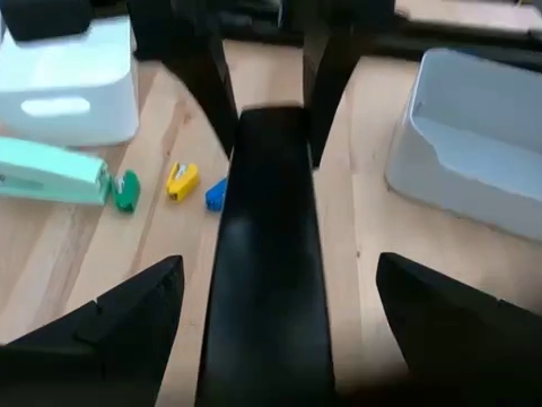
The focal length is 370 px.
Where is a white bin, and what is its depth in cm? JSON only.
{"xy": [497, 156], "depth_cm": 39.9}
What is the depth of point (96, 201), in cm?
33.6
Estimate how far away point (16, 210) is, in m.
0.332
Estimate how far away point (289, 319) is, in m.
0.087
